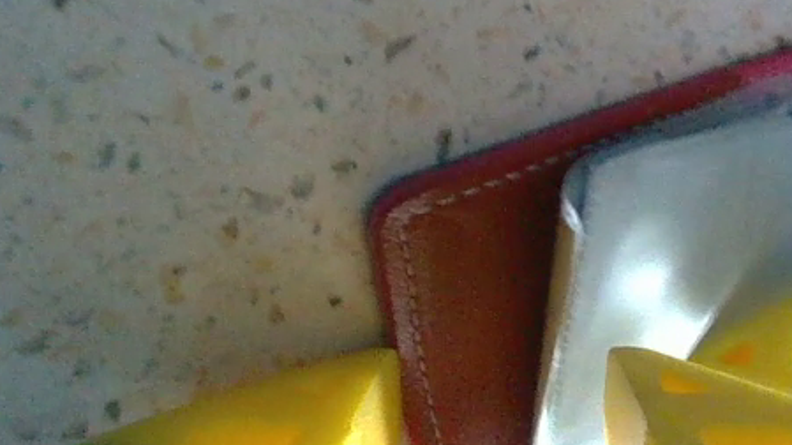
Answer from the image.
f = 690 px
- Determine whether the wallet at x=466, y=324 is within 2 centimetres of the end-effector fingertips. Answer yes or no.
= yes
